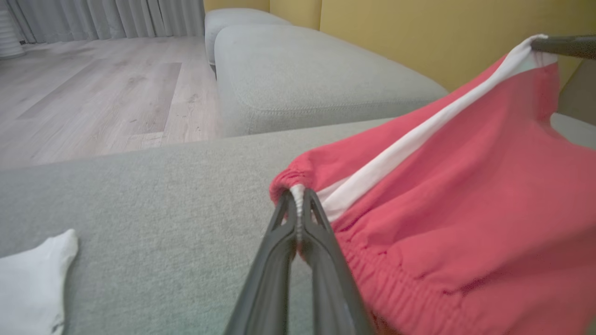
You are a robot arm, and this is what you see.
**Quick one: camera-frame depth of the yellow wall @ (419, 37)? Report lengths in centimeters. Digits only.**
69.5

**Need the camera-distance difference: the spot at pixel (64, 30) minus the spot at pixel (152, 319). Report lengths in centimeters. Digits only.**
222.5

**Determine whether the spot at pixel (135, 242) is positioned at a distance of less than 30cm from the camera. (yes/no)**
Yes

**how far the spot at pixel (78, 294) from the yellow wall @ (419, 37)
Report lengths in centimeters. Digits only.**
91.4

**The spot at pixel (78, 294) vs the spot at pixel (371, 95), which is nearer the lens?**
spot at pixel (78, 294)

